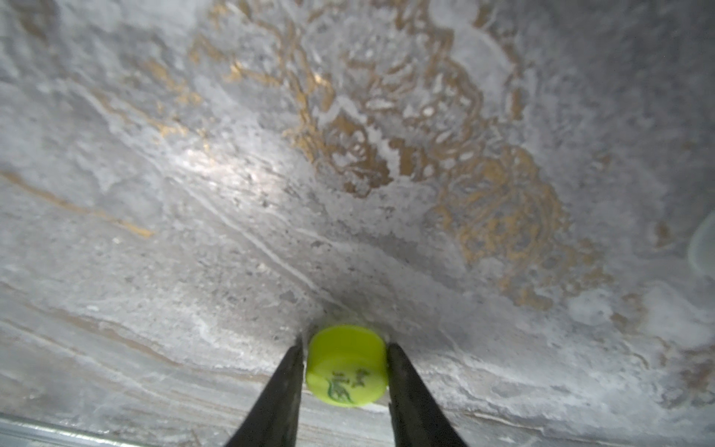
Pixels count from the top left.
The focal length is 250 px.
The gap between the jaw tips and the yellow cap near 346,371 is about 1.4 centimetres.
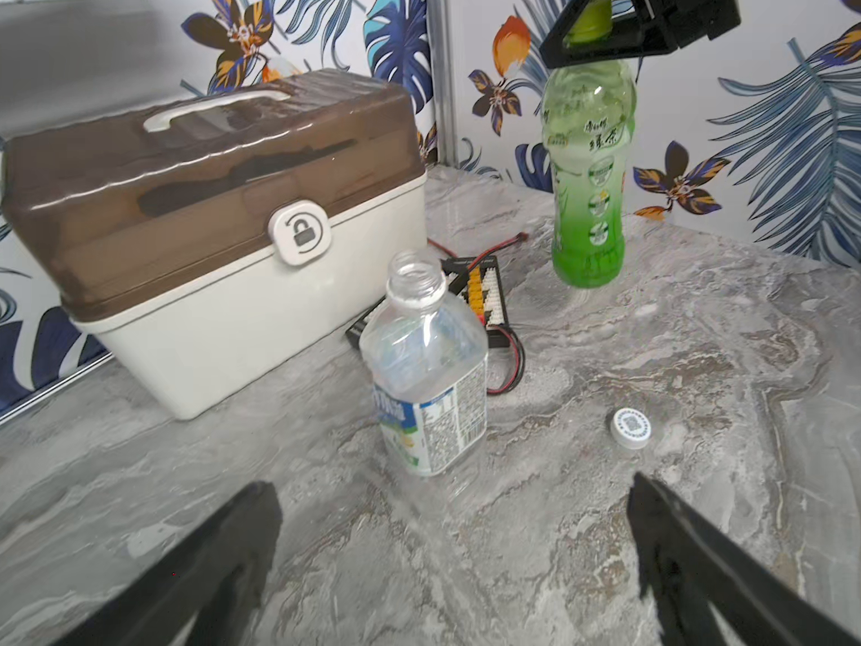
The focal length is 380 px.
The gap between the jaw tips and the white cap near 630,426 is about 27.7 centimetres.
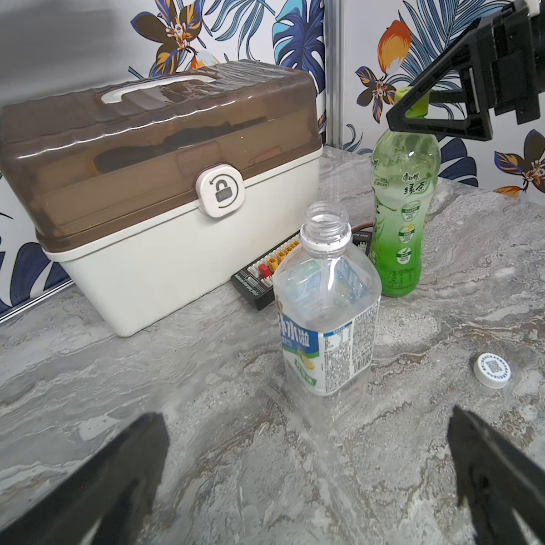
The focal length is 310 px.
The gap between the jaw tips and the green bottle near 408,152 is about 25.6 centimetres.
